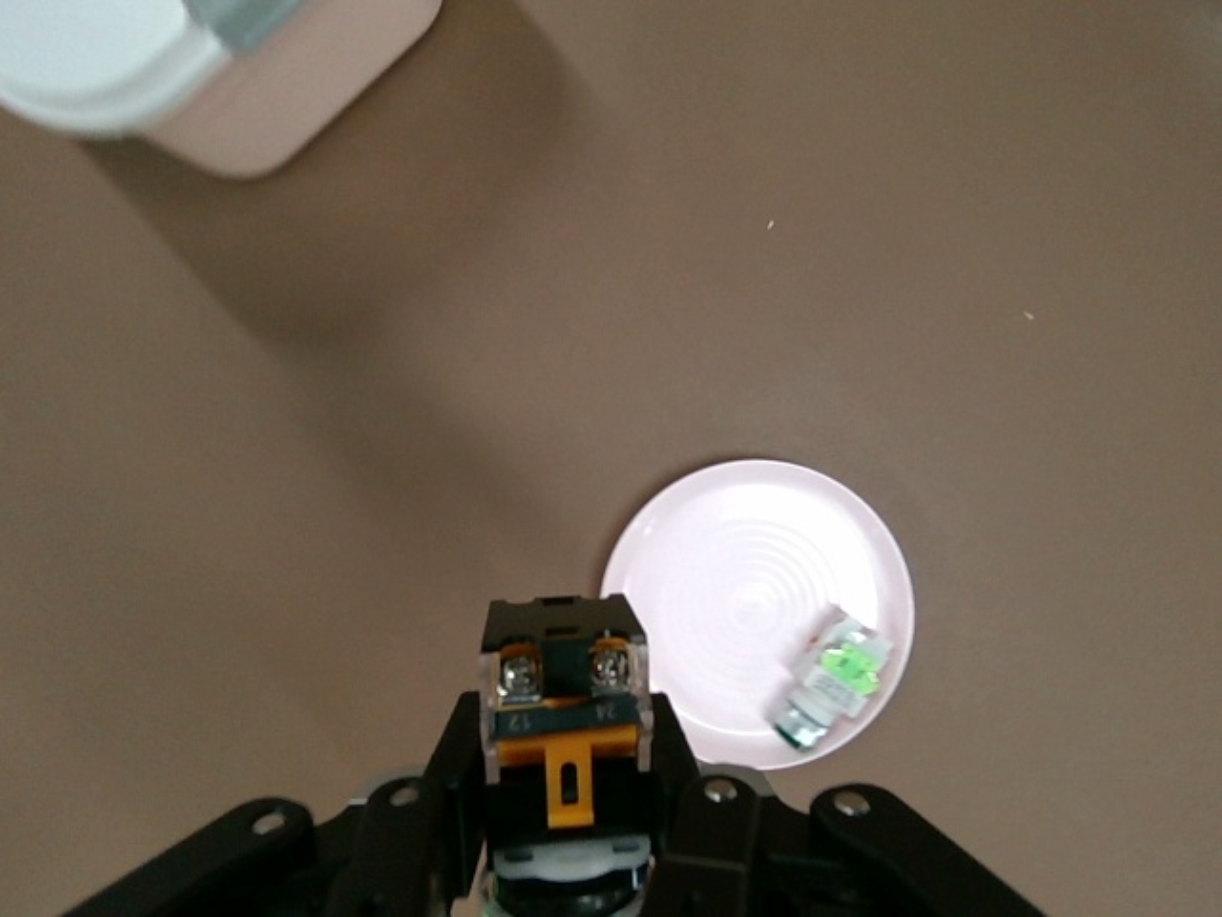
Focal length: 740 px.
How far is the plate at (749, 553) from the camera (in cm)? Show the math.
Actual size ≈ 18.5 cm
Opposite edges: (700, 471), (841, 746)
Apparent size = √((841 − 700)² + (746 − 471)²) = 309 px
Distance = focal length × actual size / apparent size = 740 × 18.5 / 309 = 44.3 cm
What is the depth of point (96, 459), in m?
0.458
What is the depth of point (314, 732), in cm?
46.0
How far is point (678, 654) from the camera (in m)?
0.449
